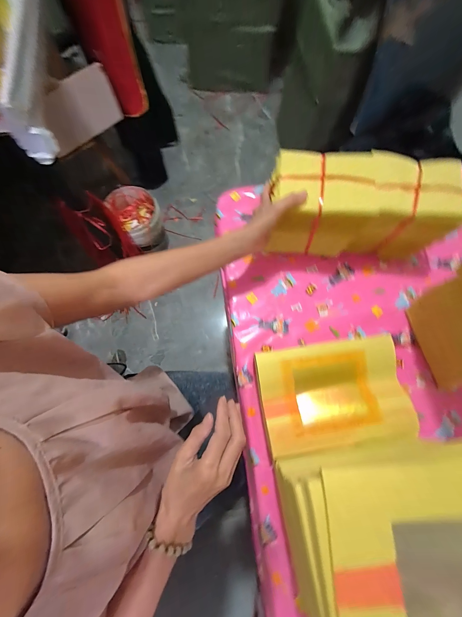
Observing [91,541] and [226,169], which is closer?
[91,541]

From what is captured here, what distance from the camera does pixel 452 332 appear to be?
367 millimetres

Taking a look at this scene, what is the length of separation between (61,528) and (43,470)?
0.04m

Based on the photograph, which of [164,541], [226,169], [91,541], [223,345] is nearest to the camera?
[91,541]

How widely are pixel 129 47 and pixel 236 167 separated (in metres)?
0.70

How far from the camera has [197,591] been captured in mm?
639

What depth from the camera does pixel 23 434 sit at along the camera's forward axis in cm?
17.4

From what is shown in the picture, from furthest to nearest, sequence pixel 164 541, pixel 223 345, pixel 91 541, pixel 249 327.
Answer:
1. pixel 223 345
2. pixel 249 327
3. pixel 164 541
4. pixel 91 541

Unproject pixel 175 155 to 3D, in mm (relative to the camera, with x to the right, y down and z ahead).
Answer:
(-332, -939, 1515)

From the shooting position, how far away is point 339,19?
0.88m

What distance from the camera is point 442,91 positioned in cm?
79.3

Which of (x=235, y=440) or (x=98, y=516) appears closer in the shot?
(x=98, y=516)

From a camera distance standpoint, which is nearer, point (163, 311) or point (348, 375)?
point (348, 375)

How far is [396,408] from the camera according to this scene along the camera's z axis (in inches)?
13.93

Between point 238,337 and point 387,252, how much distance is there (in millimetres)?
357

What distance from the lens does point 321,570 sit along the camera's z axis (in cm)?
20.7

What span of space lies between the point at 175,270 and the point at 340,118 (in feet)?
3.49

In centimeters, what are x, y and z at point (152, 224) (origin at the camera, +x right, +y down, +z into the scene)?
(-36.1, -39.0, 113.8)

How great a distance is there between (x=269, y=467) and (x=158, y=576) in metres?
0.21

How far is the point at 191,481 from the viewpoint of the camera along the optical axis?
0.25m

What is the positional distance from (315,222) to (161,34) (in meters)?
2.21

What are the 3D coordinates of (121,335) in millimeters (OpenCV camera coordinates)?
(-552, 144, 1221)

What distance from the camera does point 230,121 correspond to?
1.58 metres
